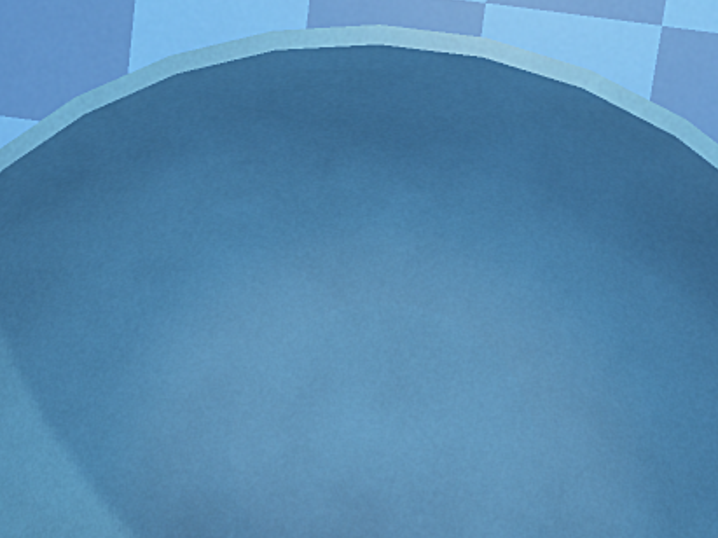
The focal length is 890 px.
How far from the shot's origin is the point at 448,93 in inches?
6.38

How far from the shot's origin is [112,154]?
16.5 cm

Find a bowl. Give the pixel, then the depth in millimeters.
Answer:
(376, 383), 225 millimeters

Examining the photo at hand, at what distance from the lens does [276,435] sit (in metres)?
0.229

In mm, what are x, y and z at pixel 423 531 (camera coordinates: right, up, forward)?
(17, -67, 229)

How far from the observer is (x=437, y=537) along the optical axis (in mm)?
229

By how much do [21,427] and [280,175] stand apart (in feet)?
0.261

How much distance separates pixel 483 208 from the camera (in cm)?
20.0

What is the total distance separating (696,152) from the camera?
5.38 inches

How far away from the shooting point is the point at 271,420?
22.8cm

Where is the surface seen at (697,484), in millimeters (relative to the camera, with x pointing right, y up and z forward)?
(76, -49, 199)

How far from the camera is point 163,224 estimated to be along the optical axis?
0.641ft
